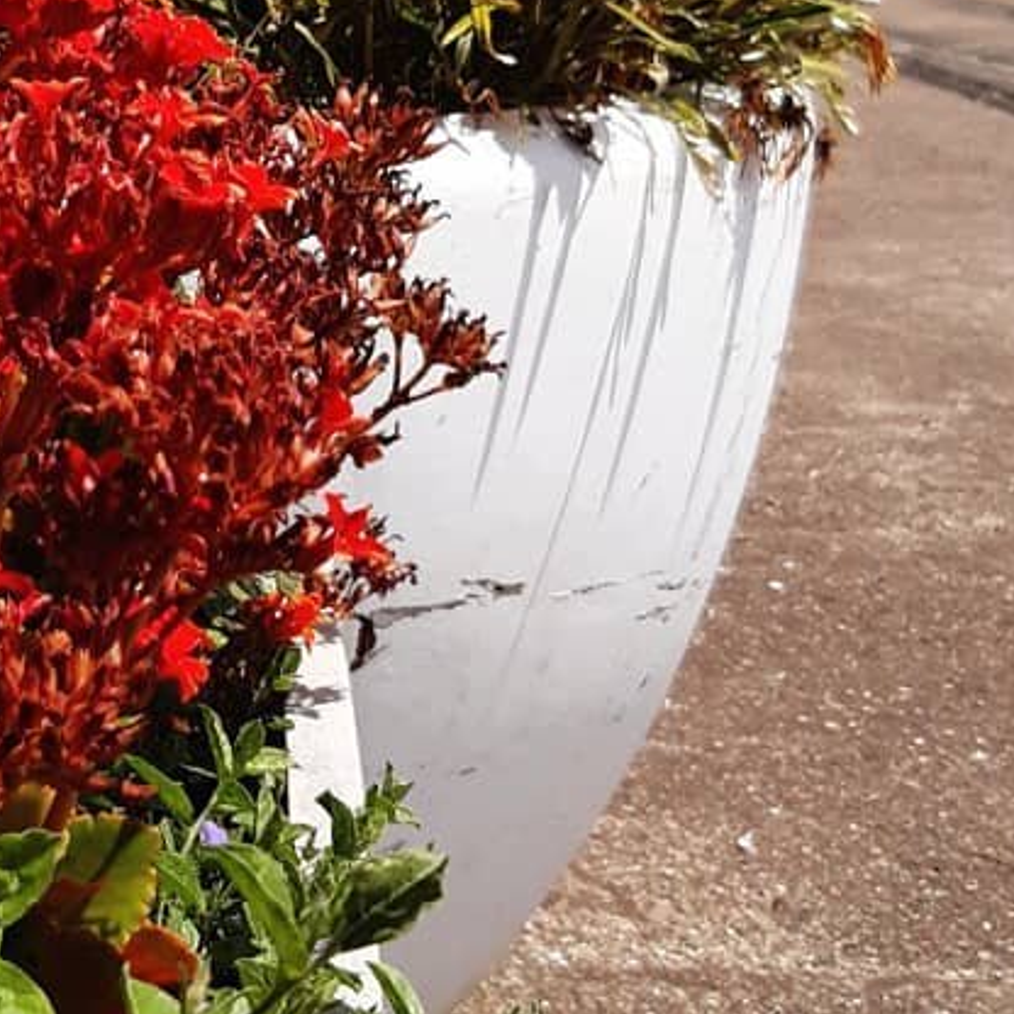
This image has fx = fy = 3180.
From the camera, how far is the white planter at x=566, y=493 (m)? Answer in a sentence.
In camera coordinates, the white planter at x=566, y=493 has a depth of 2.82 m.
